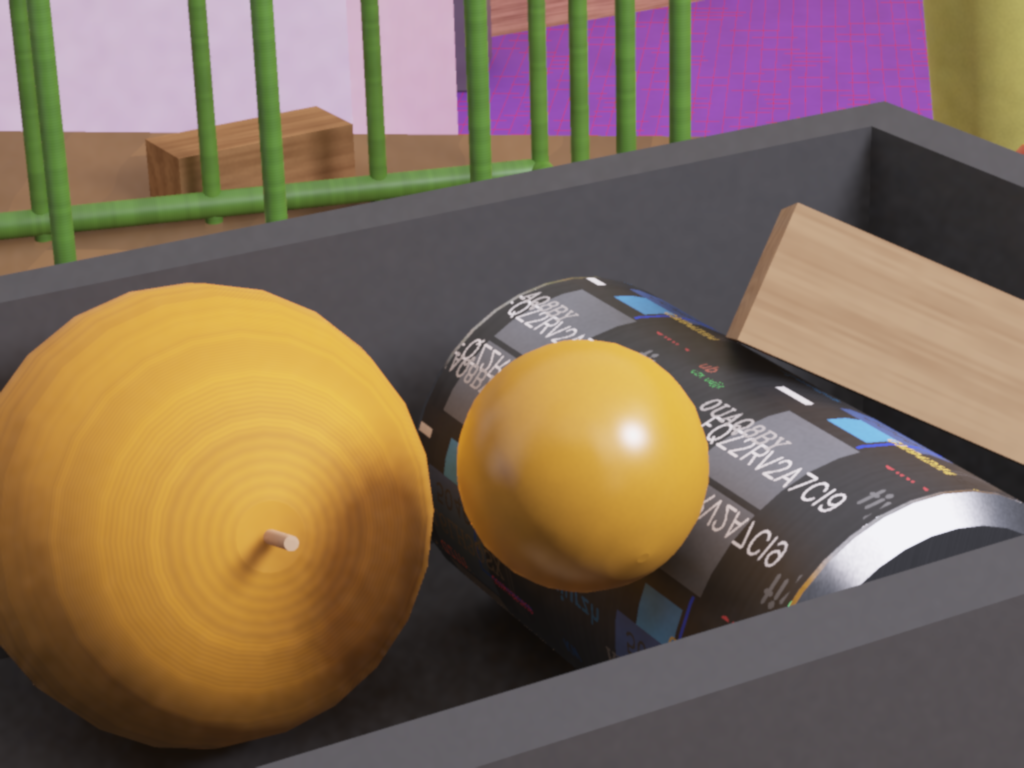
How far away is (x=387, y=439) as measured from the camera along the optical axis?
1.366 feet

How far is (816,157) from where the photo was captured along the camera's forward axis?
0.528 m

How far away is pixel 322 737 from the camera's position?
0.441m

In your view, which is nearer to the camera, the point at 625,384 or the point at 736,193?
the point at 625,384

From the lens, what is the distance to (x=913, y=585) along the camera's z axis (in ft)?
1.100

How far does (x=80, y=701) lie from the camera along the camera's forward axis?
412mm

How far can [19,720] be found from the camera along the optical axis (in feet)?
1.475

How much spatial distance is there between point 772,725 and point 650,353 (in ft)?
0.412

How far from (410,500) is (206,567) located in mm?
41

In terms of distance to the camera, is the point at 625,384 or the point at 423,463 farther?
the point at 423,463

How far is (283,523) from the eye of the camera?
15.74 inches

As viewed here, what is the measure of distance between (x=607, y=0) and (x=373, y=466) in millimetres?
3414

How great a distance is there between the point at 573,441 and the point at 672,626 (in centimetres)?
4.1

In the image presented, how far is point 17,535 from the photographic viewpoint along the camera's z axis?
40.2cm

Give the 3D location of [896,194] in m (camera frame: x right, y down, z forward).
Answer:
(0.083, -0.041, 0.530)

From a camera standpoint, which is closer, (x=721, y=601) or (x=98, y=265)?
(x=721, y=601)

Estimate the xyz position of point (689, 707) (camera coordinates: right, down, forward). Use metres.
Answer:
(0.022, 0.041, 0.309)
